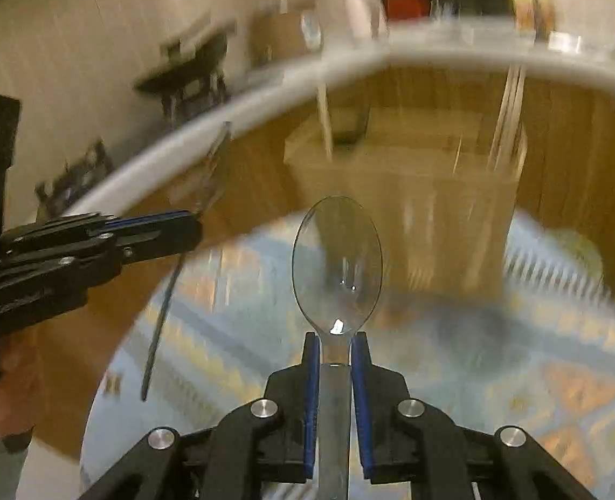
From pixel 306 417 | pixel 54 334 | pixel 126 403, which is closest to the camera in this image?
pixel 306 417

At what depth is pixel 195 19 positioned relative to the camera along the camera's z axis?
100.4 cm

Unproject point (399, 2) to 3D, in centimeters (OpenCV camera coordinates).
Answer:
(41.1, -121.5, 124.6)

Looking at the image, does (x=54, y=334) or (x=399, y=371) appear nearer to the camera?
(x=399, y=371)

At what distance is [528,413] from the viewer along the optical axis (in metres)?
0.194

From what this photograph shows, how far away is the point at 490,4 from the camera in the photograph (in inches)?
39.33

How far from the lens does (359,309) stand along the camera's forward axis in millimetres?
134

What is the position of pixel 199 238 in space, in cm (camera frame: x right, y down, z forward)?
(-5.5, -0.6, 16.2)

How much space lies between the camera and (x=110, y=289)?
578 mm

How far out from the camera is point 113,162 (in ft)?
2.327

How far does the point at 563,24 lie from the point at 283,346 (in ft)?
4.977

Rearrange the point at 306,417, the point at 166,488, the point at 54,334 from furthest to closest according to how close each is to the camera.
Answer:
the point at 54,334, the point at 306,417, the point at 166,488

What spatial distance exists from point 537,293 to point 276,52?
3.905 feet

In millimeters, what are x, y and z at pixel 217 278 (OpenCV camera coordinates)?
(-115, 35, 414)

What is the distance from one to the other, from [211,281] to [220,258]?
4.1cm

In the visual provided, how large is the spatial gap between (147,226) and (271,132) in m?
0.668

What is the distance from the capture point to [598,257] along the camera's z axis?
812mm

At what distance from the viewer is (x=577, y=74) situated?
0.559m

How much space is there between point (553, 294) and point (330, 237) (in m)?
0.261

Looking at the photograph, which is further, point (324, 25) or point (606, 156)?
point (324, 25)

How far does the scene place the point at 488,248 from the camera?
0.755ft

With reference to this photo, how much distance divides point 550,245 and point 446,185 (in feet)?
0.679
